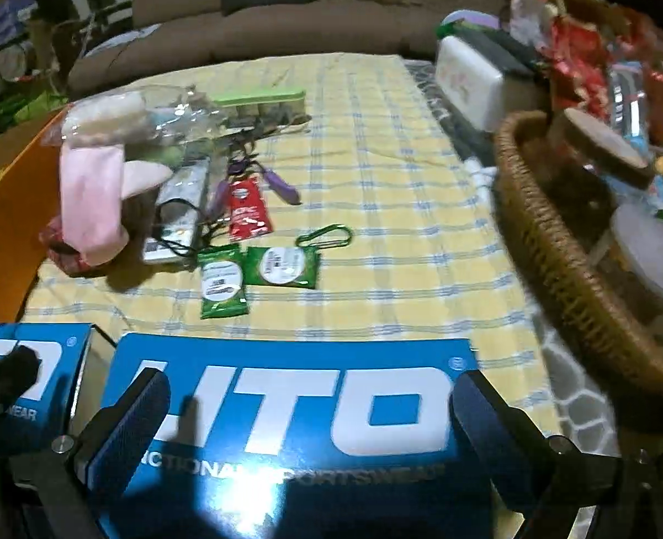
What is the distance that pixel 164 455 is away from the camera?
107 mm

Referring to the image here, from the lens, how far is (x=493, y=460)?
77mm

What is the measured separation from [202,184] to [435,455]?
273 mm

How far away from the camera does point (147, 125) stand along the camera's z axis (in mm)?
244

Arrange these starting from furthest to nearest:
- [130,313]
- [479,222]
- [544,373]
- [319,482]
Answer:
[479,222] → [130,313] → [544,373] → [319,482]

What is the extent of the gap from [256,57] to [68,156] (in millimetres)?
915

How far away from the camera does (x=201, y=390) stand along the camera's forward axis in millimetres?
127

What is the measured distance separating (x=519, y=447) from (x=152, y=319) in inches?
8.82

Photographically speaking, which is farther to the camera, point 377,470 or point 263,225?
point 263,225

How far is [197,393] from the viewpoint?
12.7 centimetres

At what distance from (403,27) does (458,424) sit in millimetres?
1150

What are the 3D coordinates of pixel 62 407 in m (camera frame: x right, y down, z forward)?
(-0.126, 0.065, 0.114)

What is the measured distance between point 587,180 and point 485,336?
13.9 cm

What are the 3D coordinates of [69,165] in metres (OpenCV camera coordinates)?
(-0.199, -0.082, 0.196)

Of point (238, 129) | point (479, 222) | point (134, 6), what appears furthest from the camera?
point (134, 6)

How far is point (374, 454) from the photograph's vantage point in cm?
11.2

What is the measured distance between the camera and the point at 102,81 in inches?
34.50

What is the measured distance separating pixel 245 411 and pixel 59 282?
0.23 m

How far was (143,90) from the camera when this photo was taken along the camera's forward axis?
0.24m

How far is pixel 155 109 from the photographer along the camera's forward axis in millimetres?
252

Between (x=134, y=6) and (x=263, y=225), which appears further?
(x=134, y=6)

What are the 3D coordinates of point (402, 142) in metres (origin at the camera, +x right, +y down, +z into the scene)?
(0.078, -0.137, 0.347)

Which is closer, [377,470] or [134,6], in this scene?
[377,470]
